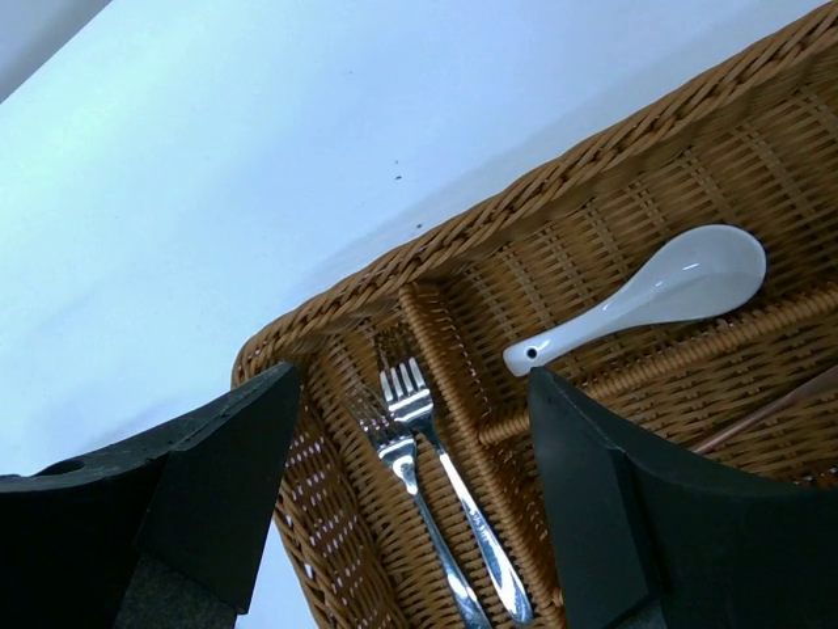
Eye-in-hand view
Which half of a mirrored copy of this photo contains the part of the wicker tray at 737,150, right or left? Left.
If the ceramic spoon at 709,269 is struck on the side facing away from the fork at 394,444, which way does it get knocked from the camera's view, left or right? Left.
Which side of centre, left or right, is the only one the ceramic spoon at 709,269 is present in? Right.
